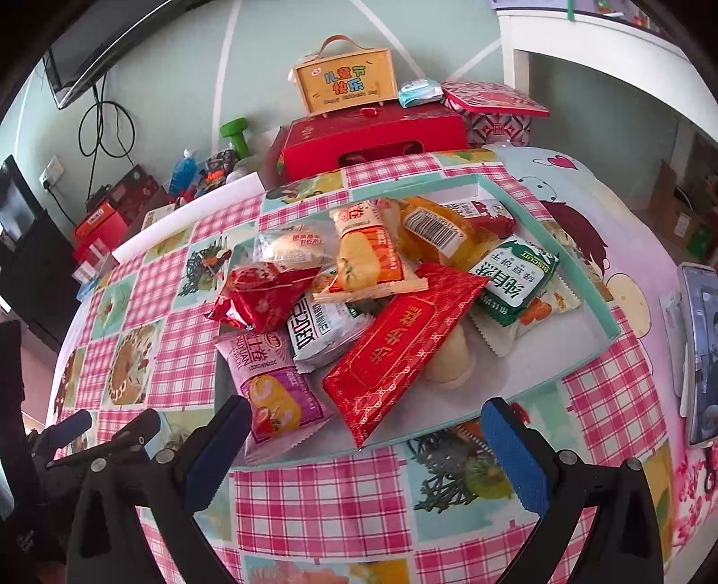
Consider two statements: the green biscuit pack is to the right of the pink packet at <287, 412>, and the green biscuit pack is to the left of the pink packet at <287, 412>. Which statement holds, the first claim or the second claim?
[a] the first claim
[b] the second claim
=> a
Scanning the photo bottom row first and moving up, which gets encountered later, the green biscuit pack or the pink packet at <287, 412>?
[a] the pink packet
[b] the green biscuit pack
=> b
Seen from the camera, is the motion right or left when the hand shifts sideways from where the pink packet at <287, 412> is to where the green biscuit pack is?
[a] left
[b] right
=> b
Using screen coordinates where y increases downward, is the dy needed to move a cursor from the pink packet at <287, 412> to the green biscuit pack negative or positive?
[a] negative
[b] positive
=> a
